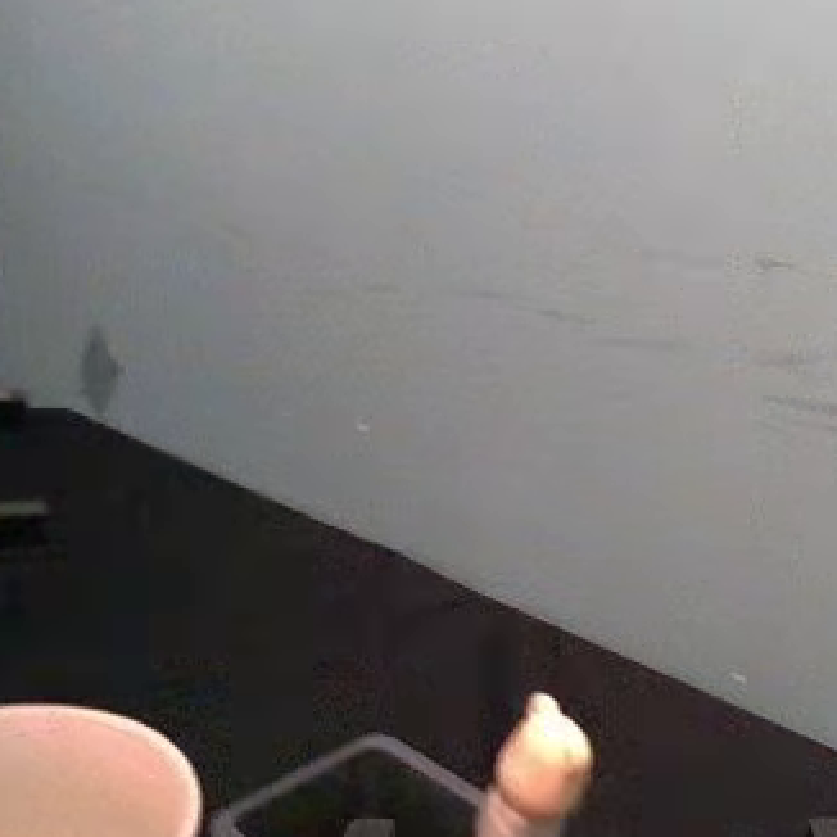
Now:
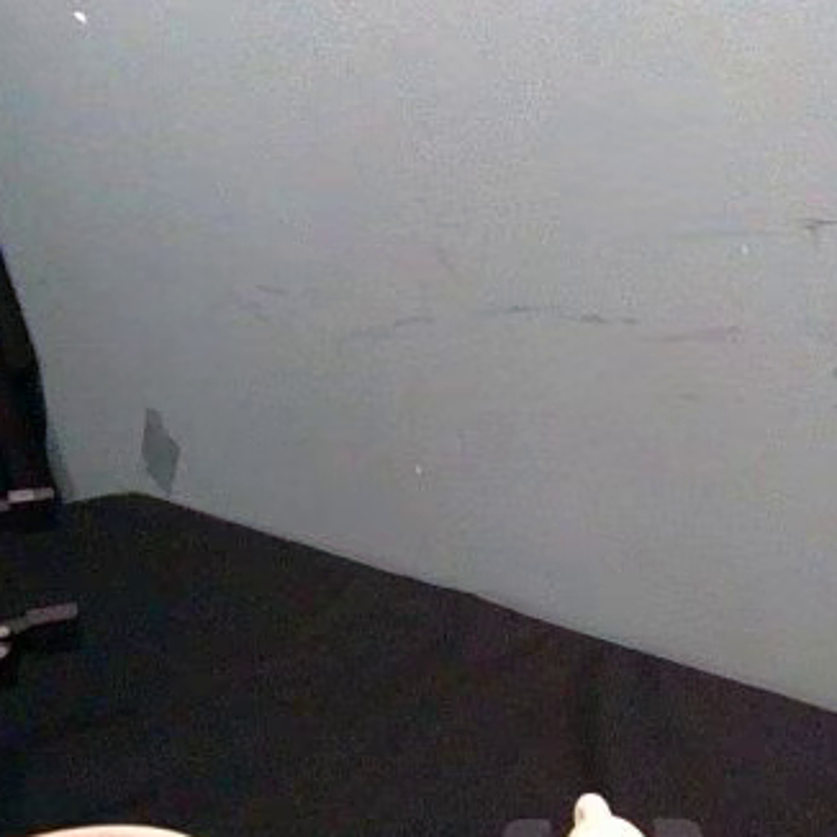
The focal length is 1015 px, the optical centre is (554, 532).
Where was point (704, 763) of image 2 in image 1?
[600, 728]
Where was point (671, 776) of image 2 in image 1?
hidden
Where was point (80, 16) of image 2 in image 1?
out of view
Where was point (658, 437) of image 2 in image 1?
[596, 431]
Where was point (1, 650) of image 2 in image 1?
out of view
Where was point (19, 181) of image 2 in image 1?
out of view
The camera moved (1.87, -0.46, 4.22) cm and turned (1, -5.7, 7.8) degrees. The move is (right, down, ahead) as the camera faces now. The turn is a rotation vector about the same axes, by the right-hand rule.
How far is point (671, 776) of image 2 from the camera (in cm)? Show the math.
In image 1: hidden, so can't triangulate
Estimated depth ≈ 43.5 cm
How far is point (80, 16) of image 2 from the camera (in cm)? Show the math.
In image 1: out of view, so can't triangulate
Estimated depth ≈ 69.3 cm
